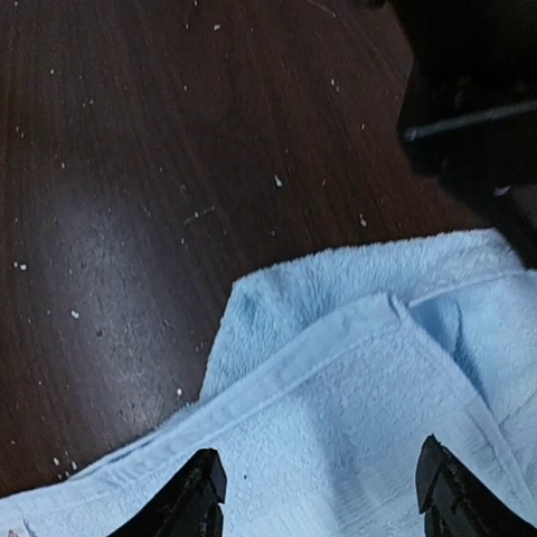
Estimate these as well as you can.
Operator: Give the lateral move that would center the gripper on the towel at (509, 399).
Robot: 8.8 cm to the right
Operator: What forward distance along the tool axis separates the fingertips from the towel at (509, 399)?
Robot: 5.3 cm
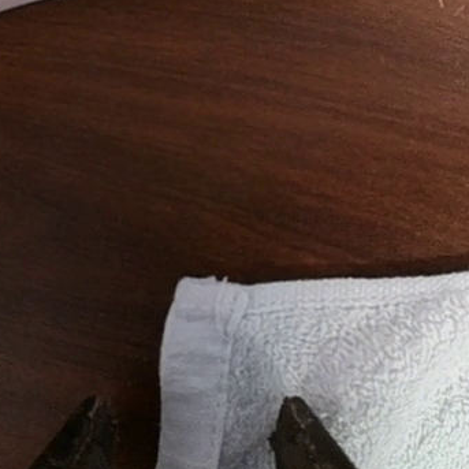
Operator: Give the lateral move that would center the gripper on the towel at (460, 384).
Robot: 6.7 cm to the right
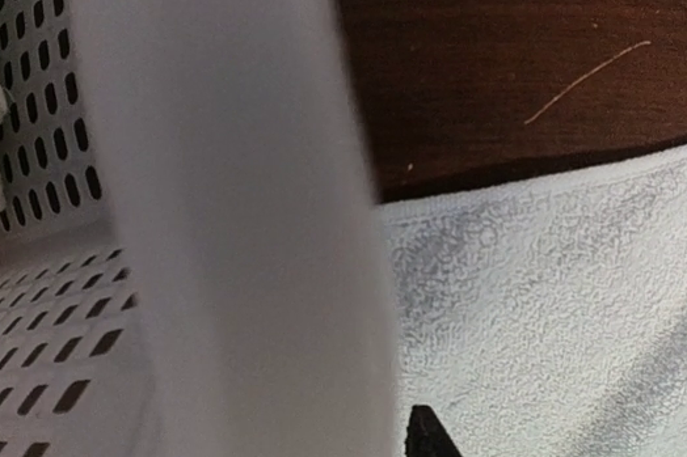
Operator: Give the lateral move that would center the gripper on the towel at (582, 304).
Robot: 7.5 cm to the right
